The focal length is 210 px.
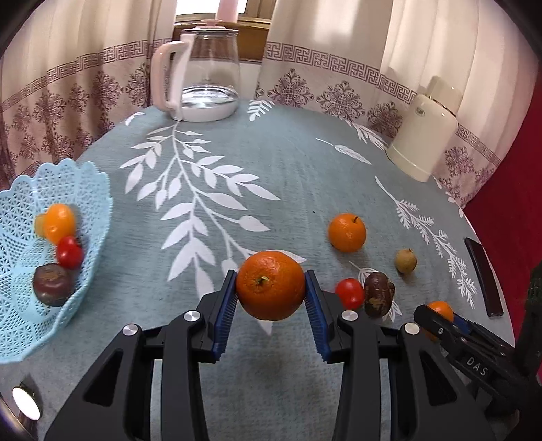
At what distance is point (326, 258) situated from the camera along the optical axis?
0.199 meters

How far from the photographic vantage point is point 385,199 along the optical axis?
292 millimetres

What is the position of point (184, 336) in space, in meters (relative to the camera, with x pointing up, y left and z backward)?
(-0.041, 0.030, -0.062)

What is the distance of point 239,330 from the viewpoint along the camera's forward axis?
0.137 meters

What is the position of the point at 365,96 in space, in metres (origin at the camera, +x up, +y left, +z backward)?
(0.357, -0.272, -0.490)

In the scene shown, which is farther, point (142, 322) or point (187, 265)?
point (187, 265)

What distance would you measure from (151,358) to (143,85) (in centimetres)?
64.4

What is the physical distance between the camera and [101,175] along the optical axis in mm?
141

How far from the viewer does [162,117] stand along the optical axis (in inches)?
13.64

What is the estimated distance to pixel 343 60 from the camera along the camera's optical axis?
0.437 meters

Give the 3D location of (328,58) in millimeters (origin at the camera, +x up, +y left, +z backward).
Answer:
(446, -161, -444)

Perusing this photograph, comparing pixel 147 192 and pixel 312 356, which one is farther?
pixel 147 192

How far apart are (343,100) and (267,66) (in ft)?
0.790

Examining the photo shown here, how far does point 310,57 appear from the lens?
0.444m

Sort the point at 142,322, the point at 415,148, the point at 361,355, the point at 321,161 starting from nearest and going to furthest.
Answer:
the point at 361,355 → the point at 142,322 → the point at 321,161 → the point at 415,148

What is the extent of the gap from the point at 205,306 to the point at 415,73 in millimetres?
757

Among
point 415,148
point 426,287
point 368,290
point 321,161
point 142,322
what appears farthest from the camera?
point 415,148

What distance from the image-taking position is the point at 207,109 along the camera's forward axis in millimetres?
345

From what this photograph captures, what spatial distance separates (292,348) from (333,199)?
187mm

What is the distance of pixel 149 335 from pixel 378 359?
8.5cm

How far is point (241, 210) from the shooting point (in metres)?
0.219

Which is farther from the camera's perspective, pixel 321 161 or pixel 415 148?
pixel 415 148

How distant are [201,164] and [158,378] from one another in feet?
0.787
